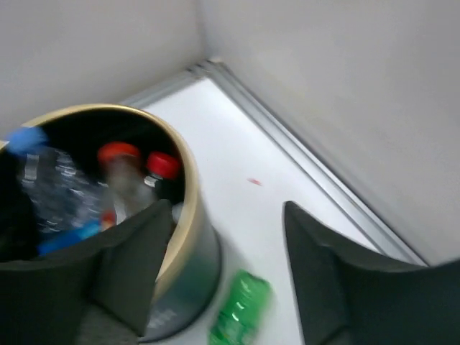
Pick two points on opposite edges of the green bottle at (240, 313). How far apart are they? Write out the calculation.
Real span: about 5.5 cm
Edge pixels: (223, 306), (259, 322)
Apparent span = sqrt((259 - 223)^2 + (322 - 306)^2) = 39 px
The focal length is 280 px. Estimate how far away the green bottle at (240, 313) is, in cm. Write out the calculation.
Depth = focal length * real span / apparent span = 280 * 5.5 / 39 = 39.5 cm
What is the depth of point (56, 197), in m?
0.28
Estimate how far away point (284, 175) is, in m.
0.54
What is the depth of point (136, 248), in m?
0.10
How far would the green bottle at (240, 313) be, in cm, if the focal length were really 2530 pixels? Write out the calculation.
Depth = focal length * real span / apparent span = 2530 * 5.5 / 39 = 356.8 cm
